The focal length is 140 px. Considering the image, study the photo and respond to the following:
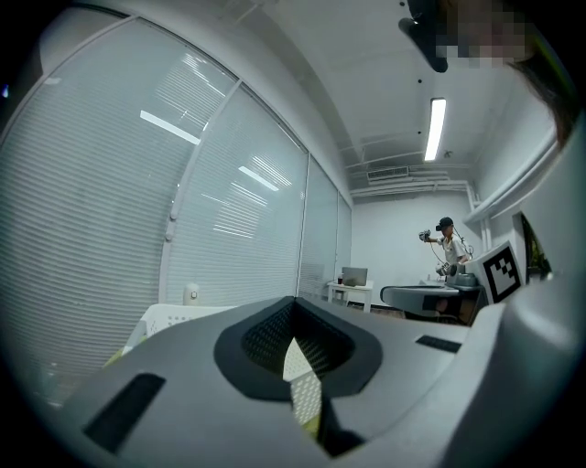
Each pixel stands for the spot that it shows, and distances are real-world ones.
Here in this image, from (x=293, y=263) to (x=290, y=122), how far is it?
1495 mm

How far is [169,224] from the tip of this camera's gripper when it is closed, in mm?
701

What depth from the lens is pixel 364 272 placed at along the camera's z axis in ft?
5.804

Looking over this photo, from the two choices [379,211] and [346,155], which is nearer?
[346,155]

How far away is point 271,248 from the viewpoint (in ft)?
3.479

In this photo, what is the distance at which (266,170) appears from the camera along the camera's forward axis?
102.1cm

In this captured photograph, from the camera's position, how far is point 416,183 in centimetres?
234.9

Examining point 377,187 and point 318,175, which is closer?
point 318,175

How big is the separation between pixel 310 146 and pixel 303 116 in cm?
43.7

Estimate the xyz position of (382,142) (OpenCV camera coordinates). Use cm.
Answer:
(180.8, -183.2, 222.3)

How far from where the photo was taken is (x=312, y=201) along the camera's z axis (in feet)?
5.238

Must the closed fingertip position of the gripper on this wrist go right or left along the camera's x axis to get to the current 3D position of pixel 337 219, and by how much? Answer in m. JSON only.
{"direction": "right", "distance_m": 0.764}

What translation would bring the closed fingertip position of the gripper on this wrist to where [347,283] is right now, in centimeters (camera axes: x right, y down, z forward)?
(75.2, 67.9, 168.6)

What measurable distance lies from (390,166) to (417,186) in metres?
0.786

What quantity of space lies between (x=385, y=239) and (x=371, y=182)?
54.36 inches

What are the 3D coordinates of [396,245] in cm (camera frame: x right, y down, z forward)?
(241.2, 31.7, 276.5)

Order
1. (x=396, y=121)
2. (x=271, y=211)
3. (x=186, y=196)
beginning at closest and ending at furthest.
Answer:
1. (x=186, y=196)
2. (x=271, y=211)
3. (x=396, y=121)

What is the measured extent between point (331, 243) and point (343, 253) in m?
0.744

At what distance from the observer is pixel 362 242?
3.208 m

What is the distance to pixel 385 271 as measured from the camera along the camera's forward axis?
109.36 inches

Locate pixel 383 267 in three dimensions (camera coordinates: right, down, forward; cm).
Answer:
(209.3, 83.1, 283.1)

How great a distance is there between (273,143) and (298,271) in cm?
121.4

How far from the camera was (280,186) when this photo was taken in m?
1.152

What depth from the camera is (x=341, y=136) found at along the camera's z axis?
2365mm

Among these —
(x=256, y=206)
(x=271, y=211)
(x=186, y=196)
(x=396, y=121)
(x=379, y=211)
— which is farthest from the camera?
(x=379, y=211)

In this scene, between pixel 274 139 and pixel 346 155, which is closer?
pixel 274 139

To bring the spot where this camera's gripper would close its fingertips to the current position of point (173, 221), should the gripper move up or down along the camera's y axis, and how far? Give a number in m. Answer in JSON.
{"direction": "up", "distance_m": 0.101}
